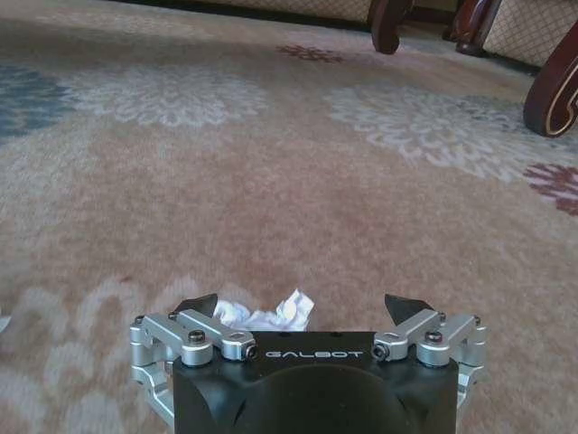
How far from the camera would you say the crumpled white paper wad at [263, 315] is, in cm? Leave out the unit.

22.5

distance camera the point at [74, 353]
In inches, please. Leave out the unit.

8.2

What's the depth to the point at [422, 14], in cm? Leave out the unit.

242.2

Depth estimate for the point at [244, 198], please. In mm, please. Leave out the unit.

364

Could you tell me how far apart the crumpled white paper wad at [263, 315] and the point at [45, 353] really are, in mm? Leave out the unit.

129

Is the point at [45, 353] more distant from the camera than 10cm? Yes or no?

Yes

